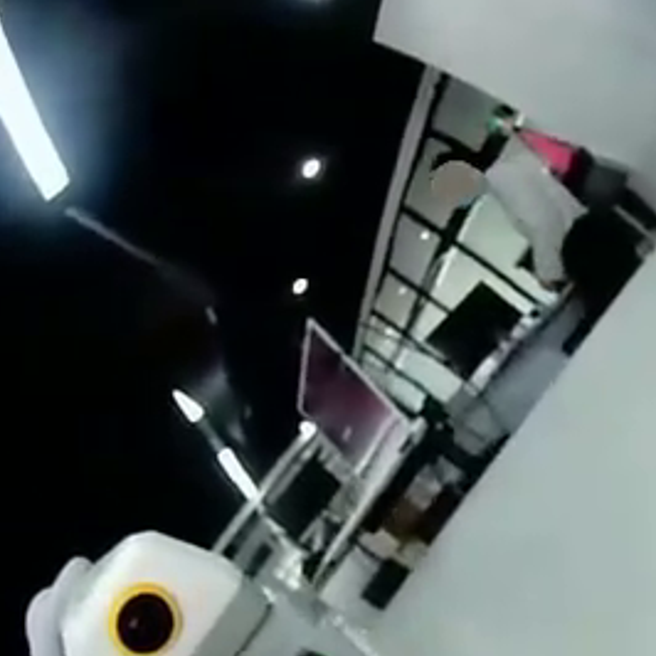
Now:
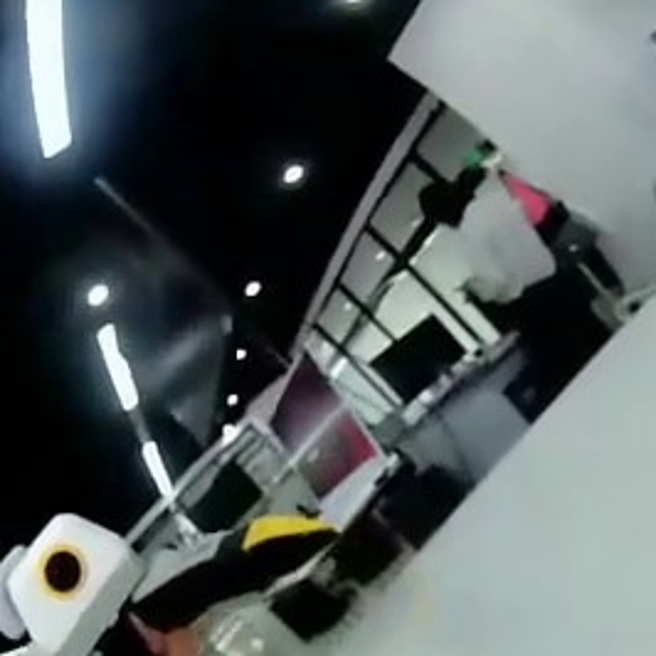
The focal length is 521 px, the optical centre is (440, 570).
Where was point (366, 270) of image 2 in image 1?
[413, 251]
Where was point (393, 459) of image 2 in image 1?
[418, 425]
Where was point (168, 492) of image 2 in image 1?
[254, 494]
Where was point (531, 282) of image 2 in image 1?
[564, 233]
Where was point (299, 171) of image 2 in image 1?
[316, 165]
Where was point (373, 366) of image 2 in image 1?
[430, 342]
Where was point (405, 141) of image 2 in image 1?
[418, 119]
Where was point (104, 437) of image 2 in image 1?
[175, 451]
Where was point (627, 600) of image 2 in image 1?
[615, 538]
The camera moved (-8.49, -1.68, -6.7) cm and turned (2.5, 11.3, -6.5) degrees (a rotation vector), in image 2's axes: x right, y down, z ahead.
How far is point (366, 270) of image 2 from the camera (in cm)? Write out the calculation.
Same point in image 1: (413, 251)
Lens distortion: too large to triangulate
Depth: about 425.4 cm
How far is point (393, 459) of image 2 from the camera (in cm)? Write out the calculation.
Same point in image 1: (418, 425)
Lens distortion: small
With the camera's turn undone = (418, 425) rotated by (-2.5, -11.3, 6.5) degrees = (330, 438)
Shift in x = 330 - 393 = -63 px
Pixels from centre = 330 - 440 = -110 px
Depth = (focal length * move right - pixels from centre * move ahead) / shift = (521 * (-8.49) - (-110) * (-6.7)) / (-63) = (-4423.29 - 737) / (-63) = -5160.29 / (-63) = 81.9 cm
